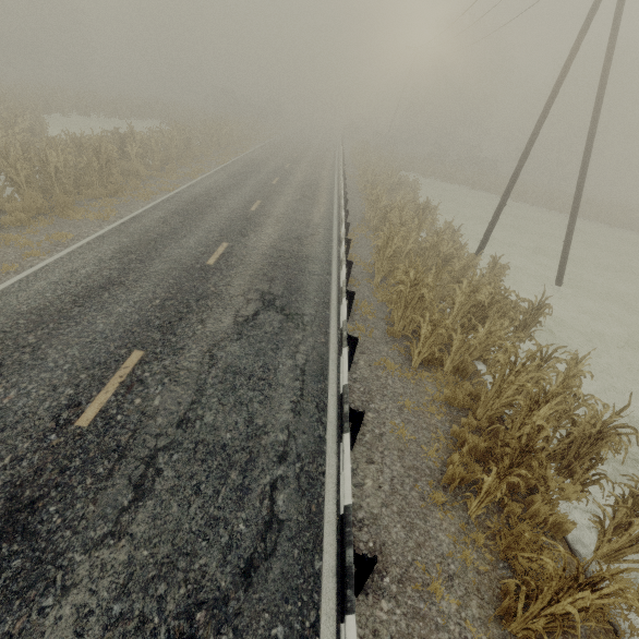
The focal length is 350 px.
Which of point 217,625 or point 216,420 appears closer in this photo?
point 217,625

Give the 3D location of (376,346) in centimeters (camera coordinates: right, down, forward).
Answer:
(139, 65, 846)

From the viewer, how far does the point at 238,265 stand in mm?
10210

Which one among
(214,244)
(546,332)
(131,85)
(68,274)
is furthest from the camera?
(131,85)

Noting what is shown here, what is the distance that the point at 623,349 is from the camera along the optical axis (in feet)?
39.7

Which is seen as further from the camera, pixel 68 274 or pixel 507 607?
pixel 68 274

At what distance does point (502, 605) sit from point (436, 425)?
9.39 feet

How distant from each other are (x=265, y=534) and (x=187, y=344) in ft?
12.8

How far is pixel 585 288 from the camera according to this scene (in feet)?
56.3

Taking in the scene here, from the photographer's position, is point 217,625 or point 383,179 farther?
point 383,179

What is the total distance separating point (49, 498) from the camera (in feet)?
13.4

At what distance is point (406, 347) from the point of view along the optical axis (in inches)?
341

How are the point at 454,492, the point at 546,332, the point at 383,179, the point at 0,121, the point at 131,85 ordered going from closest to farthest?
the point at 454,492
the point at 546,332
the point at 0,121
the point at 383,179
the point at 131,85

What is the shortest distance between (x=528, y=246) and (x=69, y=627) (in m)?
26.1

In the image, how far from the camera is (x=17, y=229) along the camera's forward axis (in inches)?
405

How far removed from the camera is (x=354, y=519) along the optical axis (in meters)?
4.76

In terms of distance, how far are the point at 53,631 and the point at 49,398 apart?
10.2 ft

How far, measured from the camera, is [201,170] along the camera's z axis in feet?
66.3

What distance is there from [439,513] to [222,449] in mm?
3283

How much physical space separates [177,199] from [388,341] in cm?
1123
